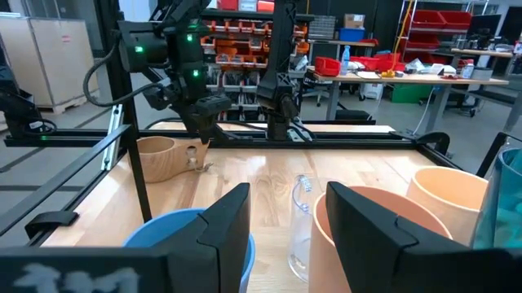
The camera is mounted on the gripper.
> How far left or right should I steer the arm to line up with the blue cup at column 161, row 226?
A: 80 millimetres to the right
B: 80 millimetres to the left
B: 80 millimetres to the left
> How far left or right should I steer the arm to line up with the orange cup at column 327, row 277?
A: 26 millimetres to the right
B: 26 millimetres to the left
A: 26 millimetres to the right
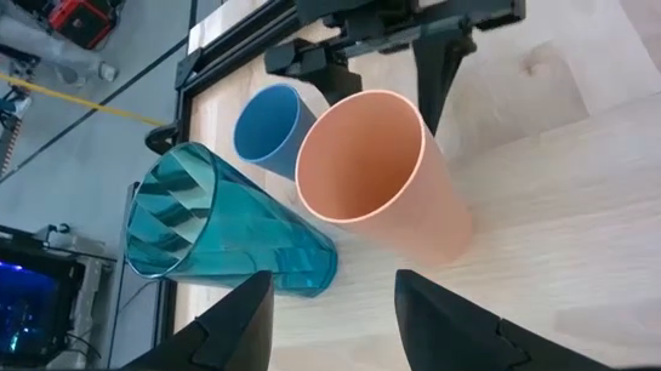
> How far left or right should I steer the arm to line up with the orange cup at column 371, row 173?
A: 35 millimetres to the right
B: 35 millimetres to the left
A: 35 millimetres to the right
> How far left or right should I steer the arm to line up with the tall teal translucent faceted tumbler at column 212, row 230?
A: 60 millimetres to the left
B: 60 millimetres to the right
A: 60 millimetres to the left
